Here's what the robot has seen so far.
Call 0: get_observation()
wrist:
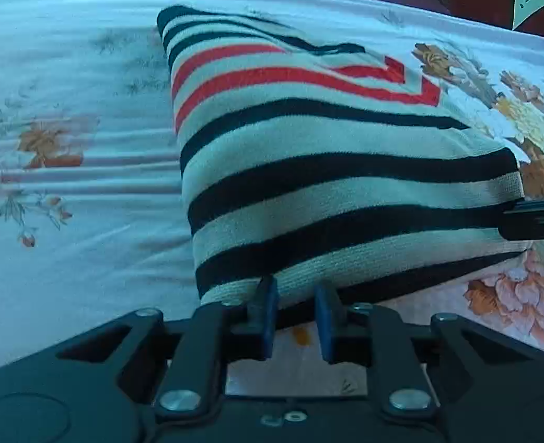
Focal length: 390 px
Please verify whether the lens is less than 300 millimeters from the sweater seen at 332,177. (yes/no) Yes
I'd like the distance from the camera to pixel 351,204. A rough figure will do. ~182 millimeters
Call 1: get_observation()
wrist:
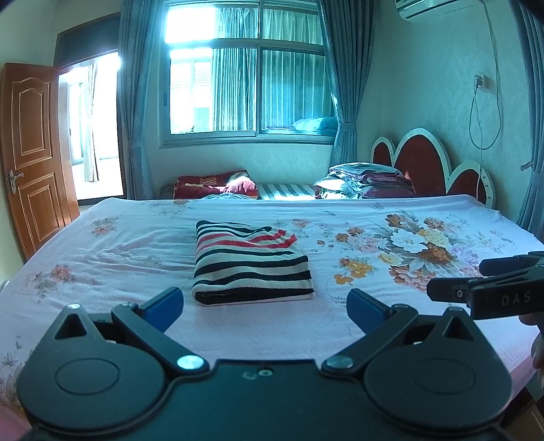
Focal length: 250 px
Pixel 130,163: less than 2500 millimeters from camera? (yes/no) Yes
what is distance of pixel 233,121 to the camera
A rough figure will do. ~2205 millimeters
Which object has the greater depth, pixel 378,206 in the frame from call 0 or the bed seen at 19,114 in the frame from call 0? The bed seen at 19,114 in the frame from call 0
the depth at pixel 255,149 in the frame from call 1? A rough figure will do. ~2207 millimeters
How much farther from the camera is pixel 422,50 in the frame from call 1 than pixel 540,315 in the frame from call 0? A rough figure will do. 1133 millimeters
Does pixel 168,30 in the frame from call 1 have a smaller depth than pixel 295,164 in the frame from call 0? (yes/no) No
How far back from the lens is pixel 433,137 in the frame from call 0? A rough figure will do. ~234 millimeters
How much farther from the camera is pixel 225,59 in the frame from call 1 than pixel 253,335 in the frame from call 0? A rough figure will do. 1821 millimeters
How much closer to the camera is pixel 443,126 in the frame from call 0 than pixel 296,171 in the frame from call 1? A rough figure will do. 2077 millimeters
